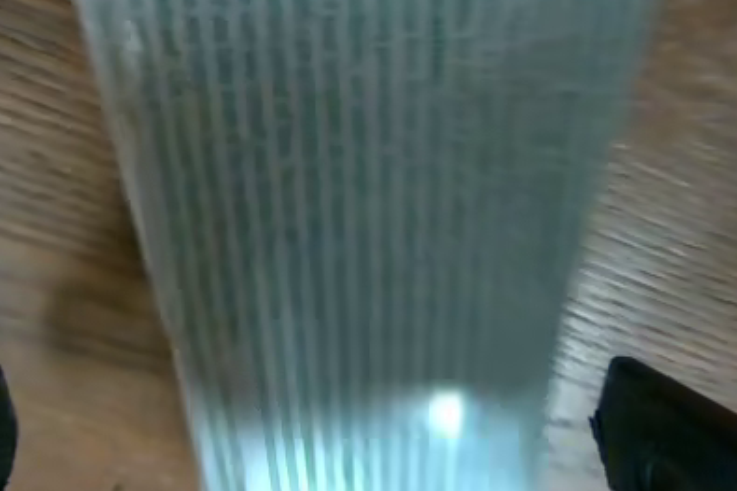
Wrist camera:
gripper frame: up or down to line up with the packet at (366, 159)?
up
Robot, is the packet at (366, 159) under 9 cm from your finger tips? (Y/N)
Y
